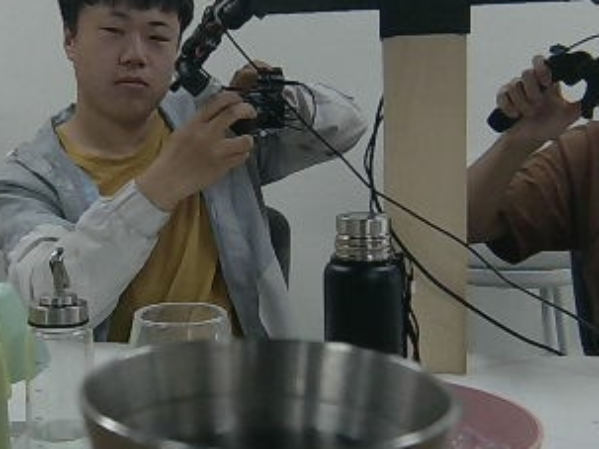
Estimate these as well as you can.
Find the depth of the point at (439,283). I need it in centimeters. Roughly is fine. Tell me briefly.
Looking through the camera, the point at (439,283) is about 111 cm away.
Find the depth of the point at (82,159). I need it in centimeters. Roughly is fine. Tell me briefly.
Looking through the camera, the point at (82,159) is about 141 cm away.
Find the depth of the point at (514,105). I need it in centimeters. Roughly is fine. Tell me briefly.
Looking through the camera, the point at (514,105) is about 126 cm away.
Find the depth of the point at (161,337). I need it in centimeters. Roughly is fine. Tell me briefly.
Looking through the camera, the point at (161,337) is about 58 cm away.
